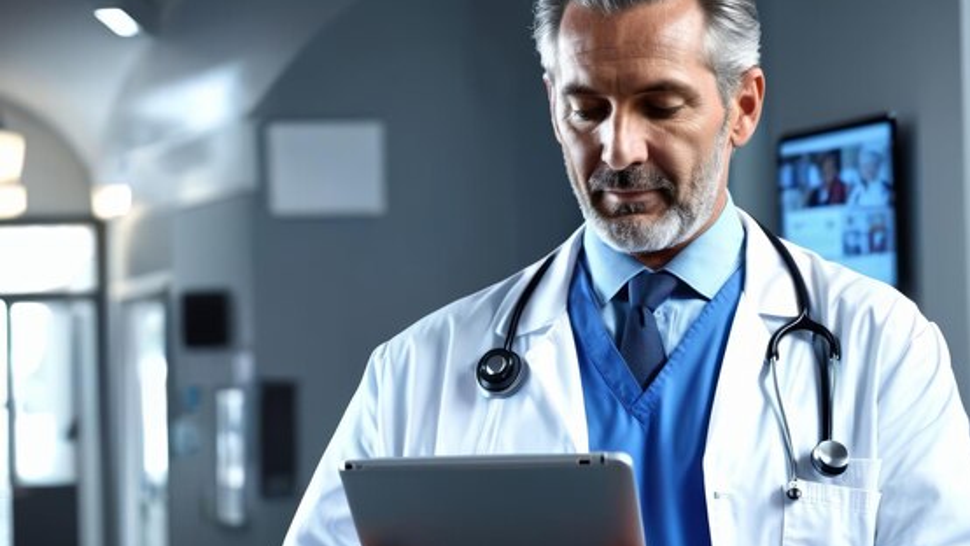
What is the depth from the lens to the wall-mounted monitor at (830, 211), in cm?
284.8
